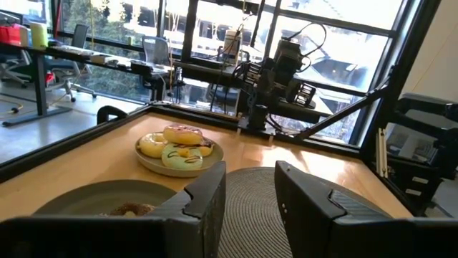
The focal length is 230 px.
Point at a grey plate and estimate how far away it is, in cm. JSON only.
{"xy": [94, 199], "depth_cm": 33.2}
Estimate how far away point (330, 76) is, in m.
2.91
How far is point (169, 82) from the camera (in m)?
2.31
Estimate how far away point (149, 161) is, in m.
0.44
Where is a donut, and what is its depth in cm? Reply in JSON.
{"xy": [182, 135], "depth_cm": 48.0}
